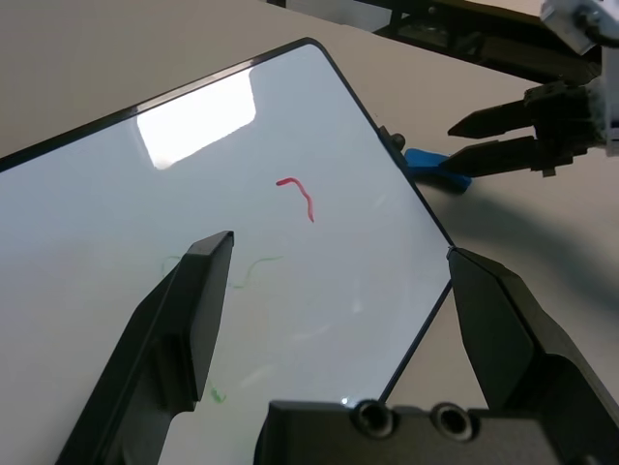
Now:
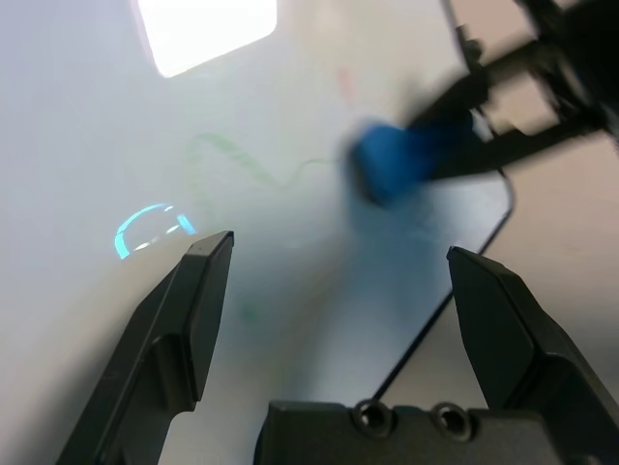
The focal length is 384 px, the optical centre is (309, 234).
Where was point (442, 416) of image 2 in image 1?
on the gripper
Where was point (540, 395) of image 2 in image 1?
on the gripper
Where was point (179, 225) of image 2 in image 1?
hidden
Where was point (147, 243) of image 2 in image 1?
hidden
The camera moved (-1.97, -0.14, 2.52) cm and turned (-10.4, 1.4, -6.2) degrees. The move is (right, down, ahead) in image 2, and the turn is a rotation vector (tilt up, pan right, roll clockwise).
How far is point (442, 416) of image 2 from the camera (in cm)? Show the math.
In image 1: it moves with the camera, so can't triangulate
Depth by eye ≈ 6.1 cm
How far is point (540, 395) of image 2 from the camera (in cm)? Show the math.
In image 1: it moves with the camera, so can't triangulate
Depth by eye ≈ 8.2 cm
